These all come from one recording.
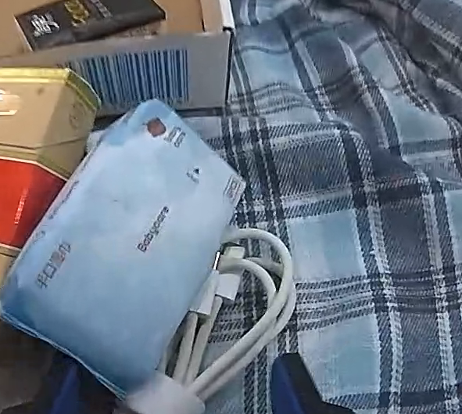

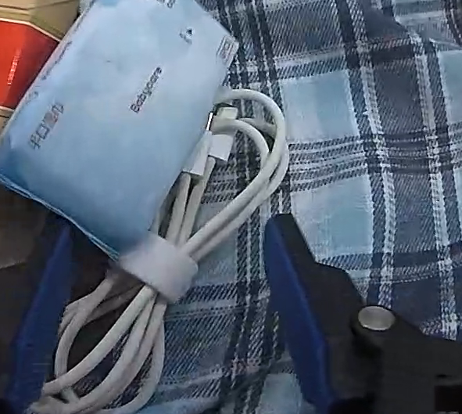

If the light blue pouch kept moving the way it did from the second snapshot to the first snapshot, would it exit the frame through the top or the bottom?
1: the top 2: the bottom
2
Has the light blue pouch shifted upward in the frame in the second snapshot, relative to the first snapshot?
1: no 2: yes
2
